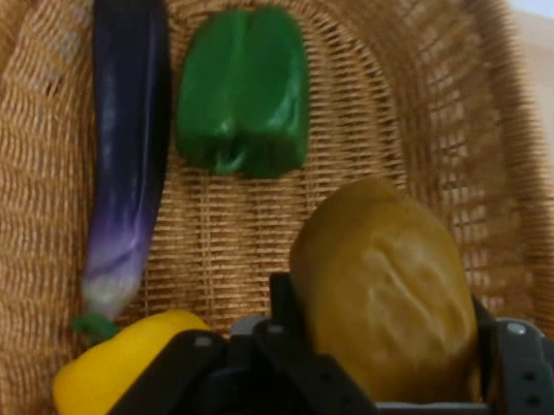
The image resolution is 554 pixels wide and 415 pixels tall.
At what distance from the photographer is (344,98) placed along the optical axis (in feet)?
1.072

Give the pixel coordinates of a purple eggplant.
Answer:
(127, 132)

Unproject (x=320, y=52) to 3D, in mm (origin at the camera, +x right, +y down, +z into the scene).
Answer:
(23, -82, 330)

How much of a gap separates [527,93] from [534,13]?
0.111m

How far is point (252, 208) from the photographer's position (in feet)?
1.036

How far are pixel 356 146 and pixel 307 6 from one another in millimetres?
79

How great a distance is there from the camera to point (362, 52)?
0.329 metres

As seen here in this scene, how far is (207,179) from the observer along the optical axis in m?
0.318

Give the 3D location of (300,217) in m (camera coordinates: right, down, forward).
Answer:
(0.012, 0.005, 0.317)

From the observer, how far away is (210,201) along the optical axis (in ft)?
1.035

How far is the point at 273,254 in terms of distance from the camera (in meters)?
0.312

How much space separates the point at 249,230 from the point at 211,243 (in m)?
0.020

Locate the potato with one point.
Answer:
[386, 287]

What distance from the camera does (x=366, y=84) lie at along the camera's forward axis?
328 millimetres

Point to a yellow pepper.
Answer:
(117, 380)

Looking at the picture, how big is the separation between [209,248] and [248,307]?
35mm

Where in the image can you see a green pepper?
(242, 91)

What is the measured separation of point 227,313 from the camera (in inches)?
11.98
